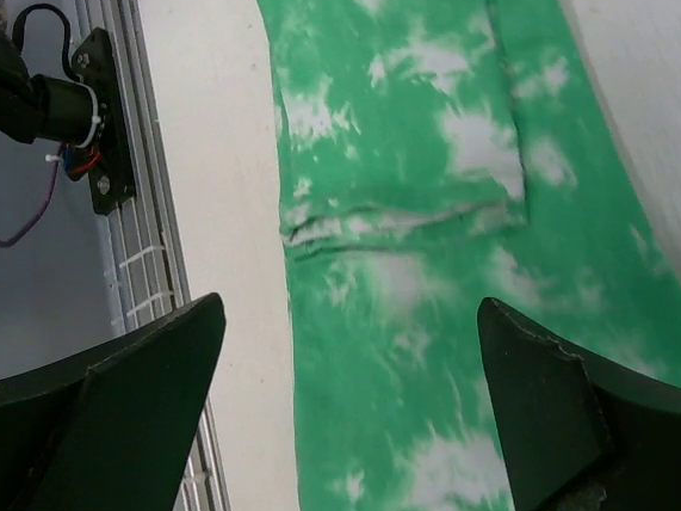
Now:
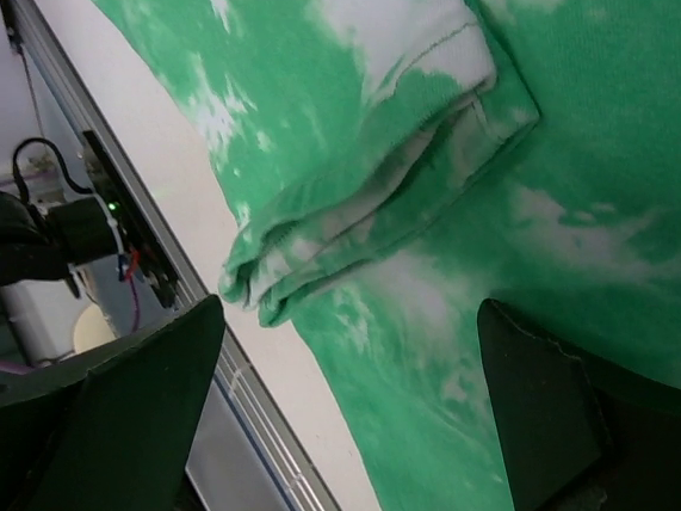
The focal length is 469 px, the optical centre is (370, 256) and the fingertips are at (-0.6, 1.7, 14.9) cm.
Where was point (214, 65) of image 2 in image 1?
[340, 91]
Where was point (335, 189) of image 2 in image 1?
[416, 206]
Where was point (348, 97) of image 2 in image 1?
[434, 164]
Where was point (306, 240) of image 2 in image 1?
[364, 222]
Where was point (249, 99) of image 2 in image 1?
[357, 126]
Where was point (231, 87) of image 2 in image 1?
[346, 111]
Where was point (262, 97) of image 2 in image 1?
[370, 131]
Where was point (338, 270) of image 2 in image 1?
[370, 246]
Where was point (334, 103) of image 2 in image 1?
[422, 162]
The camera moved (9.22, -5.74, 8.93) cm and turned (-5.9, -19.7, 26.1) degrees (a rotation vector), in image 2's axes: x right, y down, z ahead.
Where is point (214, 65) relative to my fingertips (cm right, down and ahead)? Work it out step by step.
In image 1: (340, 91)
Lens distortion: small
With the camera's turn undone = (340, 91) rotated by (5.9, 19.7, -26.1) degrees = (415, 29)
Parallax in x = 415 − 214 = 201 px
Pixels from centre = 415 − 370 = 45 px
Depth = (focal length × move right − pixels from centre × move ahead) / parallax = (469 × 9.22 − 45 × 8.93) / 201 = (4324.18 − 401.85) / 201 = 3922.33 / 201 = 19.5 cm
Right of the camera = (x − centre x) × depth / focal length = (214 − 370) × 19.5 / 469 = -6.5 cm
Down from the camera = (y − centre y) × depth / focal length = (65 − 256) × 19.5 / 469 = -7.9 cm
From the fingertips = (right, down, depth) − fingertips = (-6.5, -7.9, 19.5) − (-0.6, 1.7, 14.9) = (-5.9, -9.6, 4.6) cm
Between the fingers? no
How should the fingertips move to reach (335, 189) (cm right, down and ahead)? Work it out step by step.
In image 1: (416, 206)
Lens distortion: small
With the camera's turn undone = (416, 206) rotated by (5.9, 19.7, -26.1) degrees = (545, 95)
Parallax in x = 545 − 335 = 210 px
Pixels from centre = 545 − 370 = 175 px
Depth = (focal length × move right − pixels from centre × move ahead) / parallax = (469 × 9.22 − 175 × 8.93) / 210 = (4324.18 − 1562.75) / 210 = 2761.43 / 210 = 13.1 cm
Right of the camera = (x − centre x) × depth / focal length = (335 − 370) × 13.1 / 469 = -1.0 cm
Down from the camera = (y − centre y) × depth / focal length = (189 − 256) × 13.1 / 469 = -1.9 cm
From the fingertips = (right, down, depth) − fingertips = (-1.0, -1.9, 13.1) − (-0.6, 1.7, 14.9) = (-0.4, -3.6, -1.8) cm
Between the fingers? no
